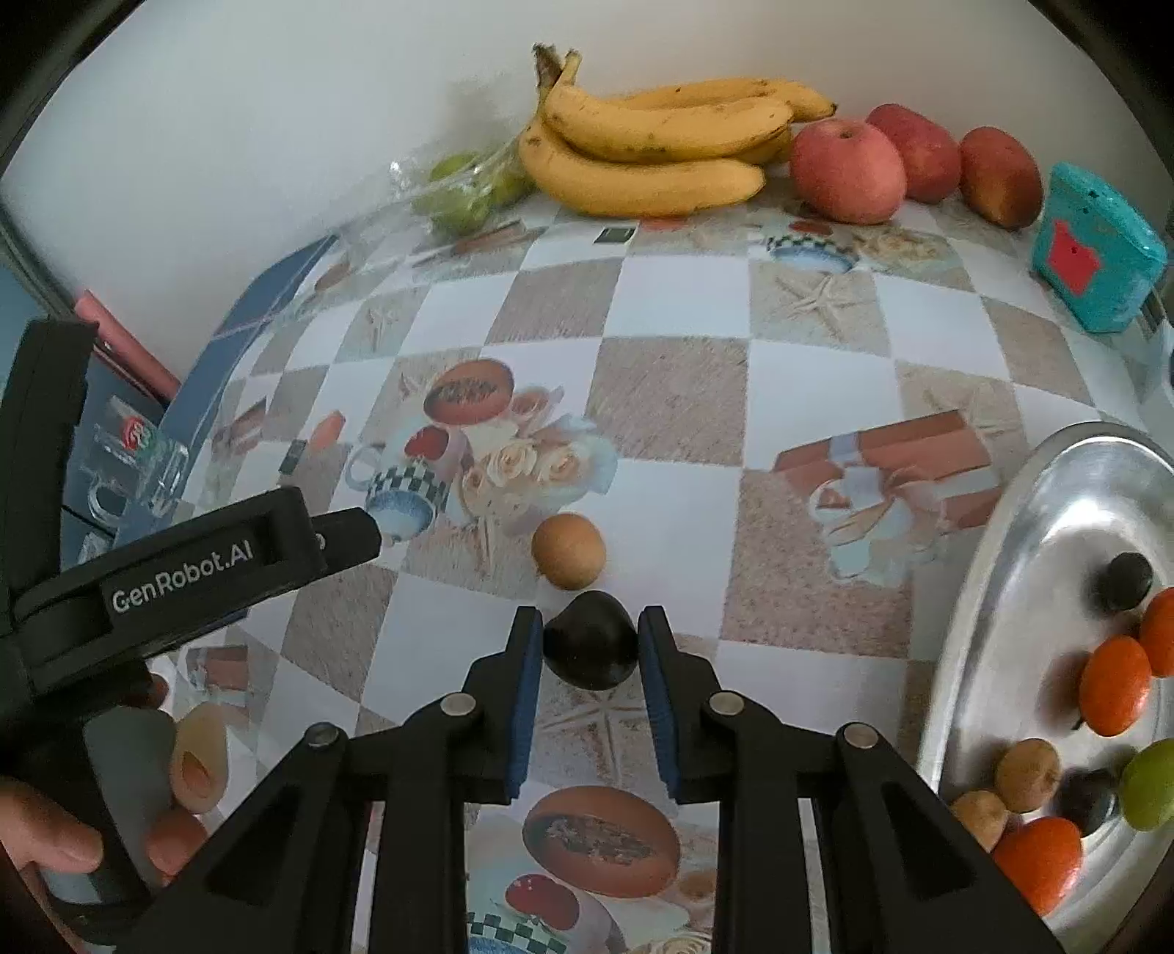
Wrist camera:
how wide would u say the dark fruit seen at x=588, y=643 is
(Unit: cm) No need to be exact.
3
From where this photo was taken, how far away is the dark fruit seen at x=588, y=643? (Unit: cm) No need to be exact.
12
